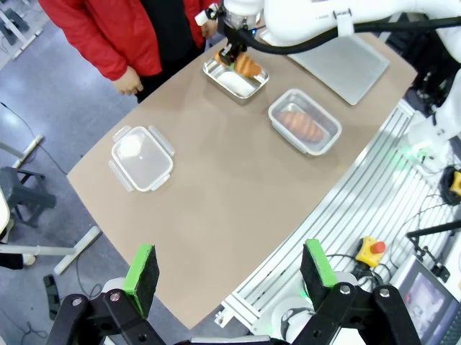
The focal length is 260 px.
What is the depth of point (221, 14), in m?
0.557
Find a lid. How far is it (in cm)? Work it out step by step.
Pixel: (145, 162)
Edge pixels: (124, 173), (160, 144)
Apparent span = √((160 − 124)² + (173 − 144)²) = 46 px
Physical span ≈ 13.5 cm
Distance from the camera = focal length × physical span / apparent span = 260 × 13.5 / 46 = 76.3 cm
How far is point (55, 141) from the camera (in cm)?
173.7
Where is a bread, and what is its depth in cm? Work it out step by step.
Pixel: (298, 122)
Edge pixels: (286, 111), (319, 140)
Apparent span = √((319 − 286)² + (140 − 111)²) = 44 px
Physical span ≈ 12.9 cm
Distance from the camera = focal length × physical span / apparent span = 260 × 12.9 / 44 = 76.2 cm
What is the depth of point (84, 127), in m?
1.757
